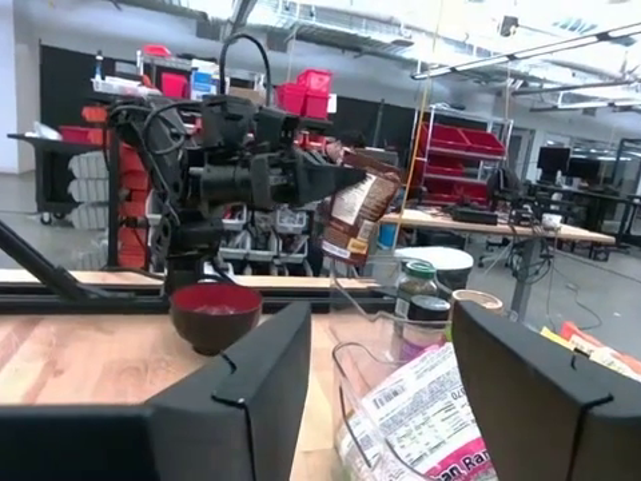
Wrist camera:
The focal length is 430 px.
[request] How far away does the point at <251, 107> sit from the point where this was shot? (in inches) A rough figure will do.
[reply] 21in
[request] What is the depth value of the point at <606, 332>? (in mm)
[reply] 3133mm
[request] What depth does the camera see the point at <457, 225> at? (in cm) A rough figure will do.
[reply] 245cm
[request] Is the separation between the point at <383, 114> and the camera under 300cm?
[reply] no
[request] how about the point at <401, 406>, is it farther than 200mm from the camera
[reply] yes
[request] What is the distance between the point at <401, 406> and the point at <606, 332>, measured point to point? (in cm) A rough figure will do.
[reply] 355cm
